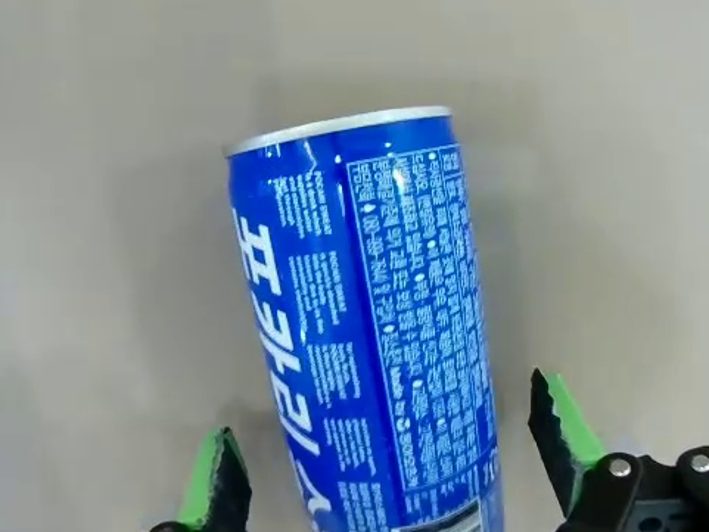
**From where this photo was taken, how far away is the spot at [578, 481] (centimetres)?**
9.4 cm

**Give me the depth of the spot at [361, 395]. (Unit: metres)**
0.102 m

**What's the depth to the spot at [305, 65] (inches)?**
5.4 in

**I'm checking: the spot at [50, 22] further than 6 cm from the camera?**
Yes

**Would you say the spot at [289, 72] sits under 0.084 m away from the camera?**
No

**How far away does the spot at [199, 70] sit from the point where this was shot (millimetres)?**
138 mm

